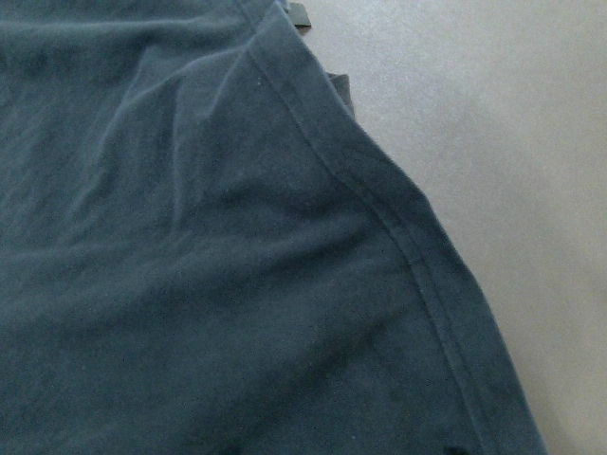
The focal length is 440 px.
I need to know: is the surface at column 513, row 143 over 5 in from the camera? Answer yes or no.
yes

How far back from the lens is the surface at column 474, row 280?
165 mm

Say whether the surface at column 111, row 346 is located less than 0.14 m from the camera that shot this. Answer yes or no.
no

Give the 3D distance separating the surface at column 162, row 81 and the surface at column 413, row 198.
148 mm

